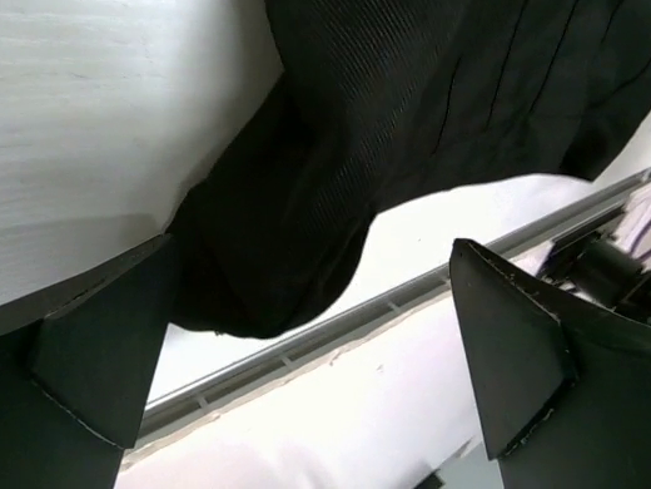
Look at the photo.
Q1. How much more forward travel do the fingers need to be level with the clothing located at column 441, row 38?
A1. 0.043 m.

Q2. How big is the sideways gap from the hand to the clothing located at column 441, row 38, and which way?
A2. 0.037 m to the right.

